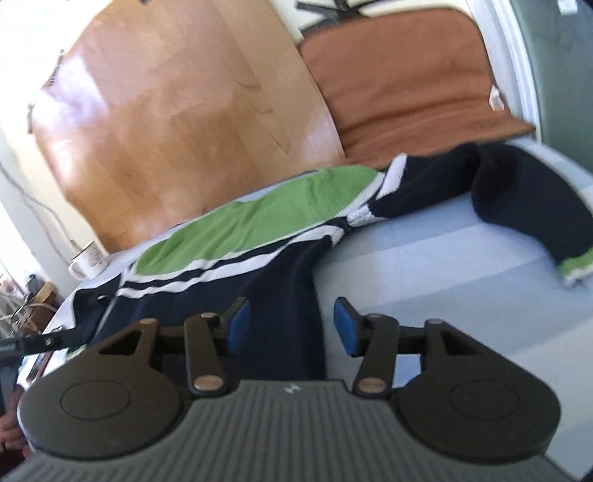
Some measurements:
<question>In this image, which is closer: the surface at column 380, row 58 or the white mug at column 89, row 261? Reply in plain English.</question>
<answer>The surface at column 380, row 58 sits closer.</answer>
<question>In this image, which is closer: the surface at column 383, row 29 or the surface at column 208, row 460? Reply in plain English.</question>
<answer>I'd say the surface at column 208, row 460.</answer>
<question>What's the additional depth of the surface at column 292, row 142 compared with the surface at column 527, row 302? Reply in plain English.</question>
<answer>I'd say 0.306 meters.</answer>
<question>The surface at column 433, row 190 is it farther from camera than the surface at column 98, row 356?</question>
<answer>Yes</answer>
